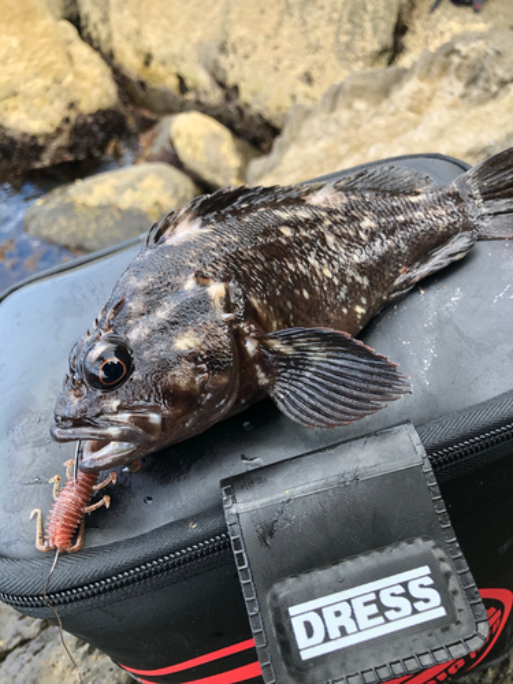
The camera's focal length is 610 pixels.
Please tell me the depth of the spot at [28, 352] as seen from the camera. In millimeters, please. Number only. 413
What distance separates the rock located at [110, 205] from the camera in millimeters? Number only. 1053
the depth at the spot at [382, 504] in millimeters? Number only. 294
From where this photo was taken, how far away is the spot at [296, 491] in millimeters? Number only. 298
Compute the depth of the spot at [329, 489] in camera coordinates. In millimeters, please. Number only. 297
